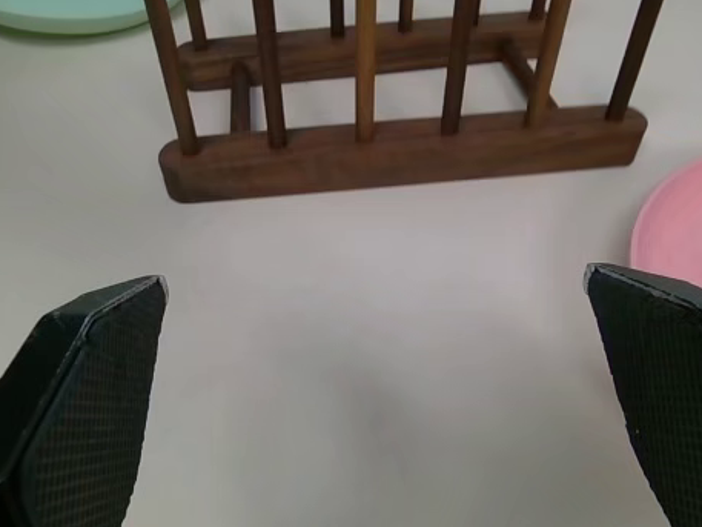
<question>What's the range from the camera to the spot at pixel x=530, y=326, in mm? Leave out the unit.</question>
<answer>212</answer>
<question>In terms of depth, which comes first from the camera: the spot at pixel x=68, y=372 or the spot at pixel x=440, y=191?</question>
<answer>spot at pixel x=68, y=372</answer>
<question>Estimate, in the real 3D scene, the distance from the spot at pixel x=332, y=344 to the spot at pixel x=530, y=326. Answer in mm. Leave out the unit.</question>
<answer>69</answer>
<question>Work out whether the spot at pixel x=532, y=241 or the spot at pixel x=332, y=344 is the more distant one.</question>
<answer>spot at pixel x=532, y=241</answer>
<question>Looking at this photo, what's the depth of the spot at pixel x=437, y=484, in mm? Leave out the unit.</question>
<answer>175</answer>
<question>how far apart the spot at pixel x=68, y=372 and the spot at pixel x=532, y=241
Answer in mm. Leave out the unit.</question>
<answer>205</answer>
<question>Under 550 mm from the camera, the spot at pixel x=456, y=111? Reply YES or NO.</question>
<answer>YES</answer>
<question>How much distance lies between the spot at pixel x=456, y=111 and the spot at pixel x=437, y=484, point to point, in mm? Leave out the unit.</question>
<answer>151</answer>
